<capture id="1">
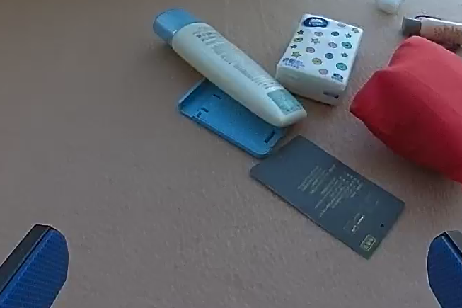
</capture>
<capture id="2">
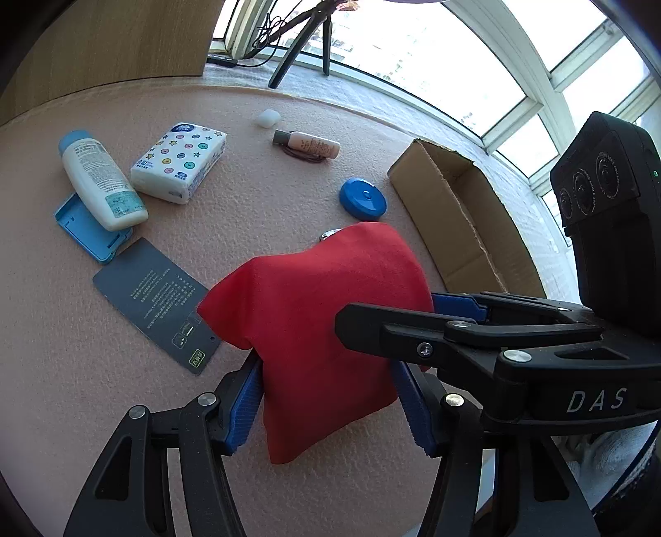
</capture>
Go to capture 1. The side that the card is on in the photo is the right.
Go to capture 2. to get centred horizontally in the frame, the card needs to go right.
